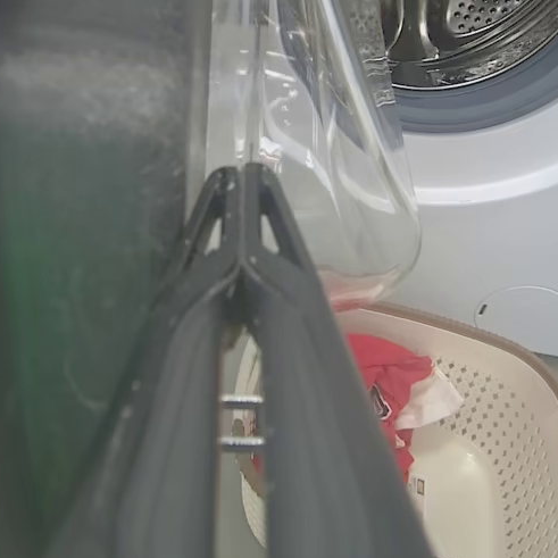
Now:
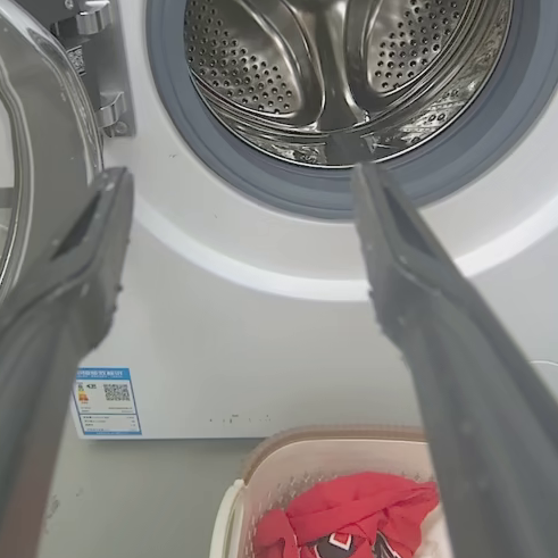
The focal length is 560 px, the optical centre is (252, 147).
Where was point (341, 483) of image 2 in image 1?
[352, 340]
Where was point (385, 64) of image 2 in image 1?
[466, 6]
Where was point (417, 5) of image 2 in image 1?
out of view
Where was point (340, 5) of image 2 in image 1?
out of view
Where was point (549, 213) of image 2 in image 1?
out of view
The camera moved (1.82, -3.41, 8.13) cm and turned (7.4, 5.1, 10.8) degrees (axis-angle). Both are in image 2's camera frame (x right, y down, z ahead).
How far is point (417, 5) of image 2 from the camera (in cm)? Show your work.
In image 1: out of view, so can't triangulate
Depth ≈ 79.8 cm
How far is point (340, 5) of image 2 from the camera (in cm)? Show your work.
In image 1: out of view, so can't triangulate
Depth ≈ 81.3 cm
